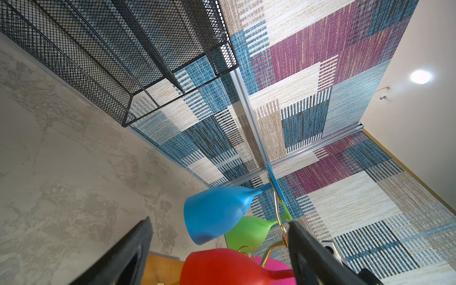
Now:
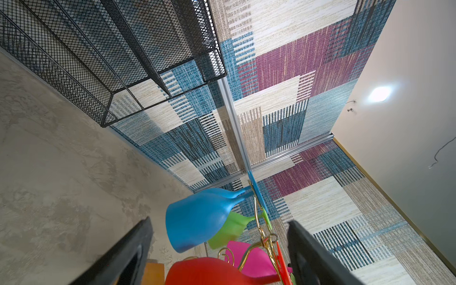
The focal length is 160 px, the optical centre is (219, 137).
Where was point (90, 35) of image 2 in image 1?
[109, 42]
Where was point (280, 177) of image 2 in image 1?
[303, 173]
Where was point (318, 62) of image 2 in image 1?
[340, 45]
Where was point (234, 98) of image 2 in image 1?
[249, 92]
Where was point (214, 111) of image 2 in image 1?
[229, 107]
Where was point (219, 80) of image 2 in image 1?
[233, 74]
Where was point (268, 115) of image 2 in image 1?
[286, 108]
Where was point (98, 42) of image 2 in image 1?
[116, 47]
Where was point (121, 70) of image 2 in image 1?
[138, 72]
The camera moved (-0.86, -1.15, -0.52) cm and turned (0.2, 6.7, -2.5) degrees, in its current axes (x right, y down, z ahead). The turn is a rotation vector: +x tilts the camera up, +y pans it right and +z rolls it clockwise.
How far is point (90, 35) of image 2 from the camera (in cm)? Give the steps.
Same point in image 1: (109, 42)
Lens distortion: small, but non-square pixels can throw off triangulation
Depth ≈ 34.5 cm
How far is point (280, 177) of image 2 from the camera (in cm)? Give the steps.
Same point in image 1: (303, 173)
Lens distortion: small
Without the rotation = (303, 173) rotated by (-0.2, -6.7, 2.5) degrees = (279, 175)
Disparity in y = 175 - 177 = -2 px, too small to triangulate
Depth ≈ 98.7 cm
